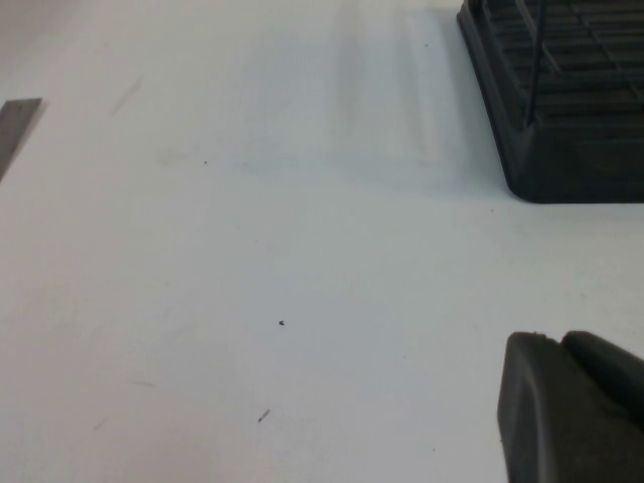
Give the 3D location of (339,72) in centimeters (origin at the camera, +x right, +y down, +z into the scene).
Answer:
(1.2, -14.0, 49.0)

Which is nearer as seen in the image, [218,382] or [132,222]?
[218,382]

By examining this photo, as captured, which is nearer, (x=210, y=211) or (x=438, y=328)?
(x=438, y=328)

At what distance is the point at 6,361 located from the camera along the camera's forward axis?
0.311 meters

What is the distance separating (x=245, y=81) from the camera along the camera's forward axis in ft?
1.617

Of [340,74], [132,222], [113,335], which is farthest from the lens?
[340,74]

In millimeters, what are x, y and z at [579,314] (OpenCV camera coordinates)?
(122, 32, 295)

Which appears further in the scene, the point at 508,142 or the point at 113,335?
the point at 508,142

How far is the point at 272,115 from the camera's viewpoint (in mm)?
452

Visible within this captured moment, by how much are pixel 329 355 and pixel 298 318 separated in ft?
0.095

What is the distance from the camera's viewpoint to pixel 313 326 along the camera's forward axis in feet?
1.007

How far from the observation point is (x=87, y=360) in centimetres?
30.6

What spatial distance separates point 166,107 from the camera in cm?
47.3

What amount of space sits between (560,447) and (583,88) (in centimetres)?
35.2

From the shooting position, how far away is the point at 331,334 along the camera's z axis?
30.2cm

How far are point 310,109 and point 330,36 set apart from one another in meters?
0.117

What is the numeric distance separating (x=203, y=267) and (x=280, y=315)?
60 mm

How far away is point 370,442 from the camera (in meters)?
0.259

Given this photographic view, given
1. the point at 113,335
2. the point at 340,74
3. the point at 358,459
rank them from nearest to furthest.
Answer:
the point at 358,459, the point at 113,335, the point at 340,74

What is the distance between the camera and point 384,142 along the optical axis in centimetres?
41.6

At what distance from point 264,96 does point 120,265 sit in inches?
7.44

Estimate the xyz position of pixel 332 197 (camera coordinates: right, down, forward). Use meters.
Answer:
(0.005, -0.031, 0.378)

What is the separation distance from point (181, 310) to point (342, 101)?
0.215m
